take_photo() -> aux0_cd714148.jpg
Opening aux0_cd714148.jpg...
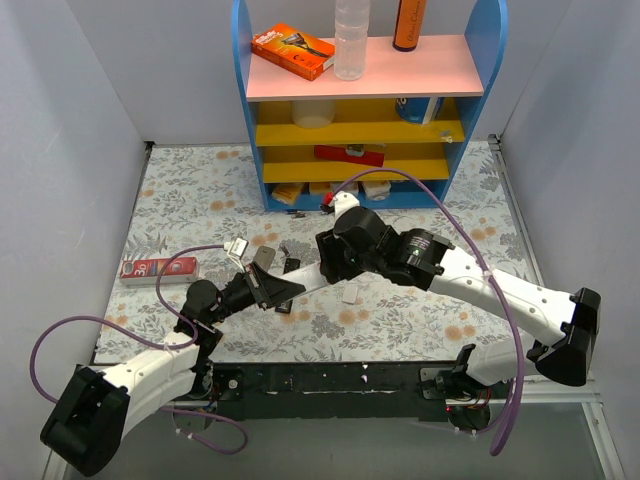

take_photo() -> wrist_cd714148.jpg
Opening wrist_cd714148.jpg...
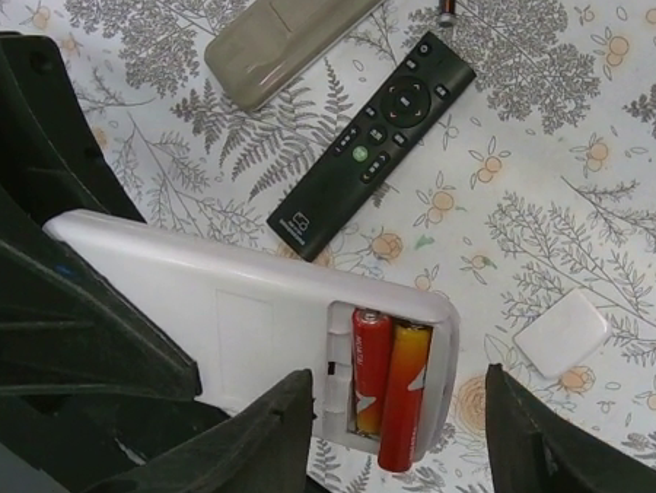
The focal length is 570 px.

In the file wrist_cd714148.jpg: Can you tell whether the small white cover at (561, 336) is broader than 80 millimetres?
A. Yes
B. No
B. No
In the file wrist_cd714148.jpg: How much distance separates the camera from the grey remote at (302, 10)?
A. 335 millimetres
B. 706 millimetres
A. 335 millimetres
